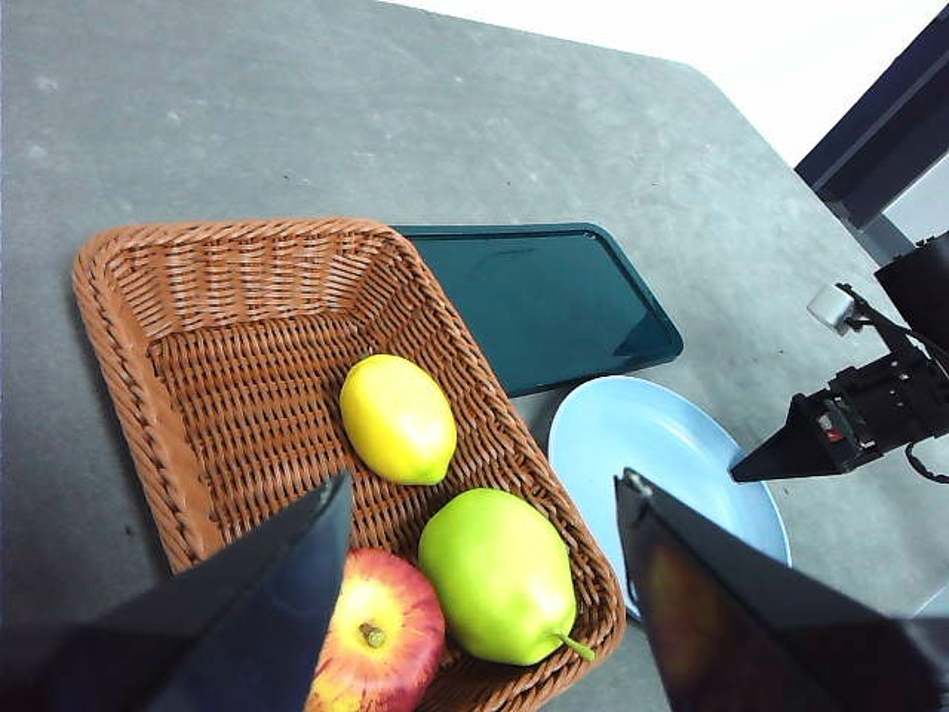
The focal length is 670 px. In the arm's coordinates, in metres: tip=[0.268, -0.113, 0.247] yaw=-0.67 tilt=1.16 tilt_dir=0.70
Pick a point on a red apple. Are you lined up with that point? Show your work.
Red apple: pixel (374, 637)
Going straight down, the gripper lands: below the image
Offset right in the image ~ 0.023 m
Offset up in the image ~ 0.031 m
Image right, in the arm's axes = (cos(yaw), sin(yaw)) = (cos(-0.67), sin(-0.67)) = (0.784, -0.621)
Image up, in the arm's axes = (-sin(yaw), cos(yaw)) = (0.621, 0.784)
Move = offset right * image right + offset up * image up = 0.023 * (0.784, -0.621) + 0.031 * (0.621, 0.784) = (0.037, 0.010) m
New position = tip + move = (0.268, -0.113) + (0.037, 0.010) = (0.305, -0.103) m
Length of the move = sqrt(0.037**2 + 0.010**2) = 0.038 m
Lined up (within 0.02 m)? 0.038 >= 0.02, so no
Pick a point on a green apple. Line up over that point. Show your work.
Green apple: pixel (500, 573)
Going straight down, the gripper lands: below the image
Offset right in the image ~ 0.077 m
Offset up in the image ~ 0.066 m
Image right, in the arm's axes = (cos(yaw), sin(yaw)) = (cos(-0.67), sin(-0.67)) = (0.784, -0.621)
Image up, in the arm's axes = (-sin(yaw), cos(yaw)) = (0.621, 0.784)
Move = offset right * image right + offset up * image up = 0.077 * (0.784, -0.621) + 0.066 * (0.621, 0.784) = (0.101, 0.004) m
New position = tip + move = (0.268, -0.113) + (0.101, 0.004) = (0.369, -0.109) m
Length of the move = sqrt(0.101**2 + 0.004**2) = 0.101 m
Lined up to begin with (within 0.02 m)? 0.101 >= 0.02, so no
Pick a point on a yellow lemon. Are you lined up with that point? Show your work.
Yellow lemon: pixel (398, 420)
Going straight down, the gripper lands: below the image
Offset right in the image ~ 0.025 m
Offset up in the image ~ 0.145 m
Image right, in the arm's axes = (cos(yaw), sin(yaw)) = (cos(-0.67), sin(-0.67)) = (0.784, -0.621)
Image up, in the arm's axes = (-sin(yaw), cos(yaw)) = (0.621, 0.784)
Move = offset right * image right + offset up * image up = 0.025 * (0.784, -0.621) + 0.145 * (0.621, 0.784) = (0.110, 0.098) m
New position = tip + move = (0.268, -0.113) + (0.110, 0.098) = (0.378, -0.015) m
Length of the move = sqrt(0.110**2 + 0.098**2) = 0.147 m
Lined up (within 0.02 m)? 0.147 >= 0.02, so no
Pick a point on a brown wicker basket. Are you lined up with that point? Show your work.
Brown wicker basket: pixel (224, 284)
Going straight down, the gripper lands: below the image
Offset right in the image ~ -0.080 m
Offset up in the image ~ 0.229 m
Image right, in the arm's axes = (cos(yaw), sin(yaw)) = (cos(-0.67), sin(-0.67)) = (0.784, -0.621)
Image up, in the arm's axes = (-sin(yaw), cos(yaw)) = (0.621, 0.784)
Move = offset right * image right + offset up * image up = -0.080 * (0.784, -0.621) + 0.229 * (0.621, 0.784) = (0.079, 0.229) m
New position = tip + move = (0.268, -0.113) + (0.079, 0.229) = (0.347, 0.116) m
Length of the move = sqrt(0.079**2 + 0.229**2) = 0.242 m
Lined up (within 0.02 m)? 0.242 >= 0.02, so no
